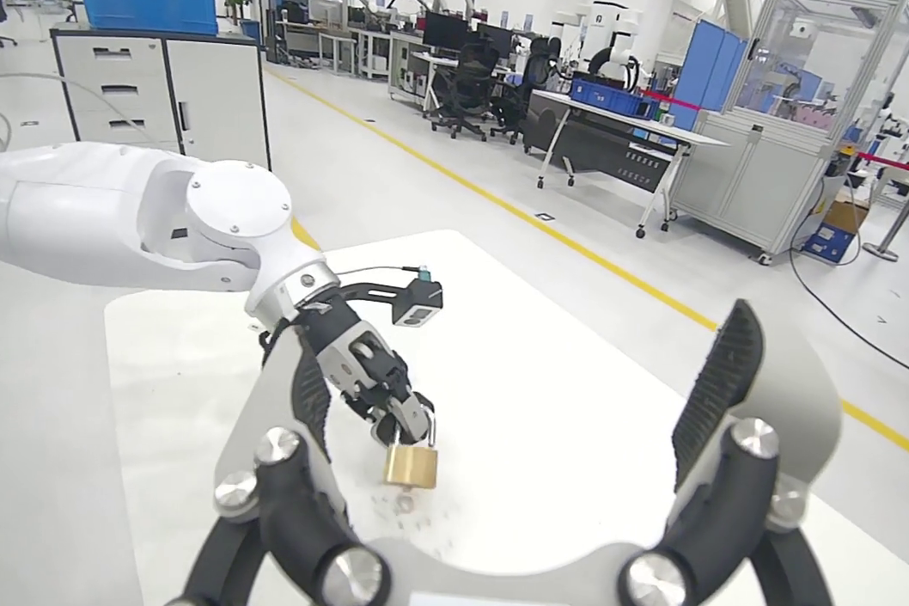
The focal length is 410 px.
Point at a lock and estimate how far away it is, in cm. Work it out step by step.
Position in the image: (410, 466)
Edges: (389, 446), (435, 449)
Apparent size = sqrt((435 - 389)^2 + (449 - 446)^2) = 46 px
True size ≈ 4.1 cm
Depth = focal length * true size / apparent size = 410 * 4.1 / 46 = 36.5 cm
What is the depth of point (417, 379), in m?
0.53
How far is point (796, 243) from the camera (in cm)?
309.0
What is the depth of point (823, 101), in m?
2.59
